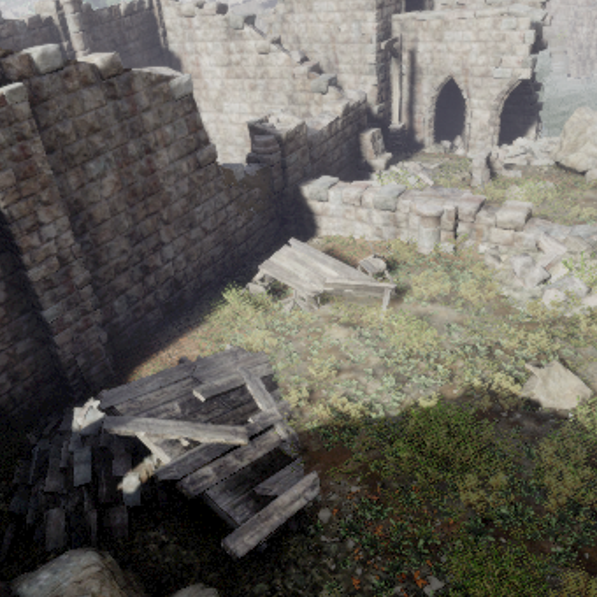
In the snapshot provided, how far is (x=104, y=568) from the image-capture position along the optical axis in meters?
7.60

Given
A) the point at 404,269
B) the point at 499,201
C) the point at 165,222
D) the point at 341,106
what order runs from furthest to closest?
the point at 341,106, the point at 499,201, the point at 404,269, the point at 165,222

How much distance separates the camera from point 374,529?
8.77m

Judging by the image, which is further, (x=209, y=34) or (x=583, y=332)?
(x=209, y=34)

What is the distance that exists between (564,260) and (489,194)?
598 centimetres

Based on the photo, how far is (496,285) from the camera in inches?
559

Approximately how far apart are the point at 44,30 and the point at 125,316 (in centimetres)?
1289

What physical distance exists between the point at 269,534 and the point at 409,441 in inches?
127

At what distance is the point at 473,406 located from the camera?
428 inches

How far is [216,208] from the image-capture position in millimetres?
16028

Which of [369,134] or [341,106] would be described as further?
[369,134]

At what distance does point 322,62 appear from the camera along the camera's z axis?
26735 mm

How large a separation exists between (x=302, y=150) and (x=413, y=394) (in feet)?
32.6

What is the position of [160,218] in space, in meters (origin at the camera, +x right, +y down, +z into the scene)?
(-3.59, -2.04, 14.22)

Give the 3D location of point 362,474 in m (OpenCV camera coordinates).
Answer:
(1.04, 3.01, 9.61)

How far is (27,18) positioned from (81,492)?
687 inches

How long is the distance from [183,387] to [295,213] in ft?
31.2

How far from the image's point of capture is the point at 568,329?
494 inches

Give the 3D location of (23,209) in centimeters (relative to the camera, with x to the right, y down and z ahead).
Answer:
(-538, -172, 1048)

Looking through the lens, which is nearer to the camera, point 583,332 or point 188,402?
point 188,402

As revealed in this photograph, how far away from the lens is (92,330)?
12.6m

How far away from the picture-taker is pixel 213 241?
53.2 feet

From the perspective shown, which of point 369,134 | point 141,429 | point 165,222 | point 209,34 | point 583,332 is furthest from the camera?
point 209,34
